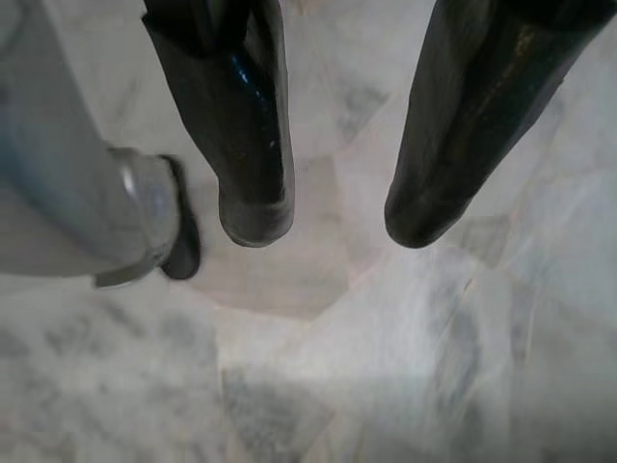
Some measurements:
(1) Estimate how far from the lens the spot at (x=488, y=271) is. Use cm. Answer in JSON.
Solution: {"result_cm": 63.7}
(2) Report the point-to-point distance between the spot at (x=201, y=255) and the spot at (x=523, y=356). Use cm. Answer in JSON.
Solution: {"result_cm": 55.2}
(3) What's the camera's distance to the spot at (x=201, y=255)? Use cm. Answer in JSON.
Solution: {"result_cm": 58.9}
